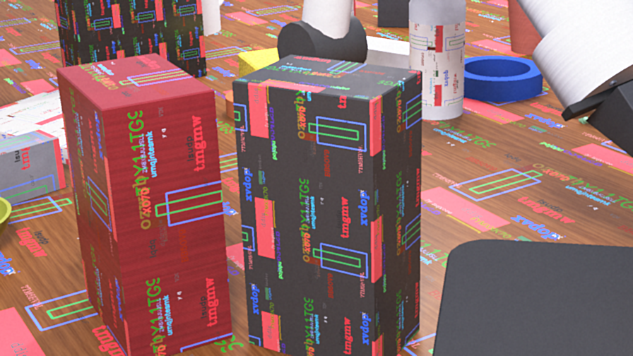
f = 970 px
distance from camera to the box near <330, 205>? about 21.5 in
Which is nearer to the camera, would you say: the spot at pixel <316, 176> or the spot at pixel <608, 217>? the spot at pixel <316, 176>
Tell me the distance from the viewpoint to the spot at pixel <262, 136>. about 21.8 in
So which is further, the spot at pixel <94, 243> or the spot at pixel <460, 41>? the spot at pixel <460, 41>
